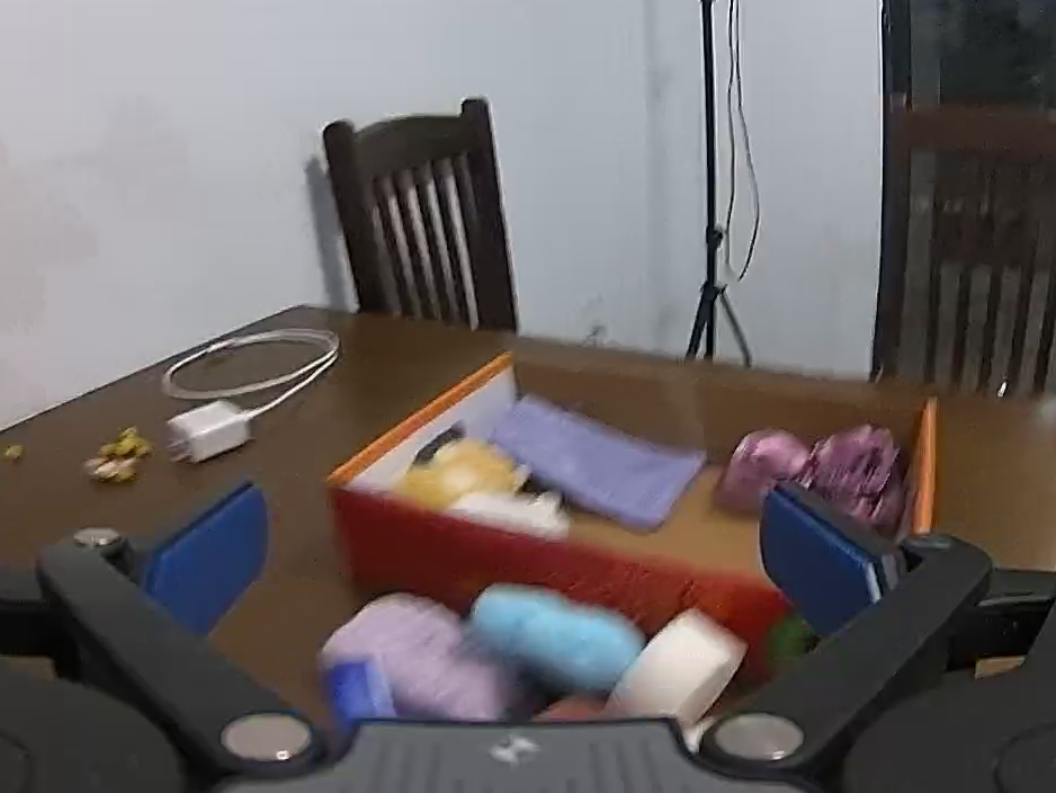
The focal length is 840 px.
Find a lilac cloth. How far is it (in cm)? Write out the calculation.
Location: (617, 475)
Edge pixels: (493, 431), (680, 495)
Size in pixels = sqrt((680 - 493)**2 + (495 - 431)**2) = 198 px
True size ~ 13.8 cm
Depth = focal length * true size / size in pixels = 840 * 13.8 / 198 = 58.5 cm
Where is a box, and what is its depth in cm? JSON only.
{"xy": [712, 536], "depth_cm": 51.2}
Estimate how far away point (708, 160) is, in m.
1.885
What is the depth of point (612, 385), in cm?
62.3
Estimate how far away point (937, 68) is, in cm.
184.2
